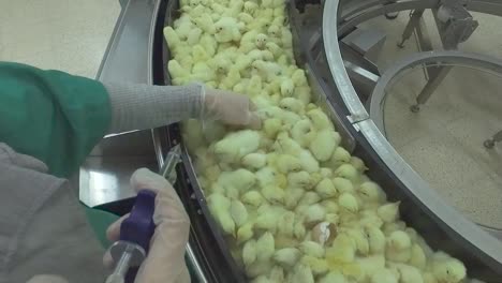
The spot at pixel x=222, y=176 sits 116.8 cm from the camera.
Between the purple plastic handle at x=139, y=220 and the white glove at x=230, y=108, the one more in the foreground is the purple plastic handle.
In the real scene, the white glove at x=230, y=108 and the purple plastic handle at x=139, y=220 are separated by 30.1 cm, point to point.
